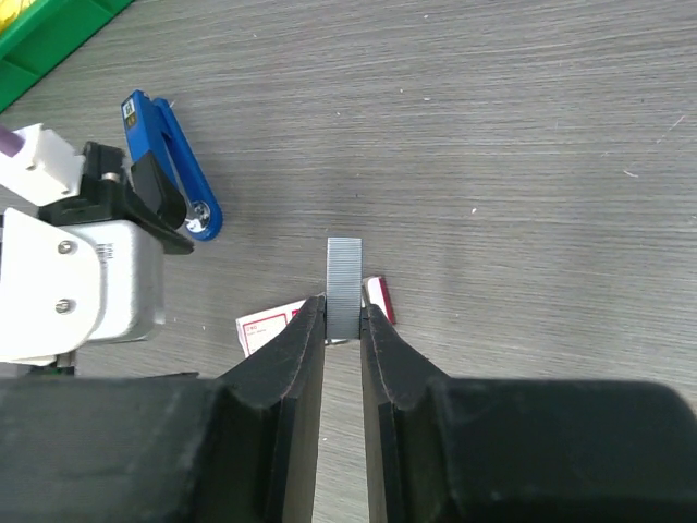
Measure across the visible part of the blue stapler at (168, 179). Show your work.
Actual span ~ 14.4 cm
Edges: (128, 97), (198, 239)
Span in pixels = sqrt((198 - 128)**2 + (239 - 97)**2) = 158 px
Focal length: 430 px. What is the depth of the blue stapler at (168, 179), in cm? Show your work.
Distance = focal length * actual span / span in pixels = 430 * 14.4 / 158 = 39.2 cm
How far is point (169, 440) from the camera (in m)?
0.031
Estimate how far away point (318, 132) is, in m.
0.347
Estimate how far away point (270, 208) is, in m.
0.359
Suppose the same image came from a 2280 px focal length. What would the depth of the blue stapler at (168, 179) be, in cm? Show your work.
Distance = focal length * actual span / span in pixels = 2280 * 14.4 / 158 = 207.8 cm
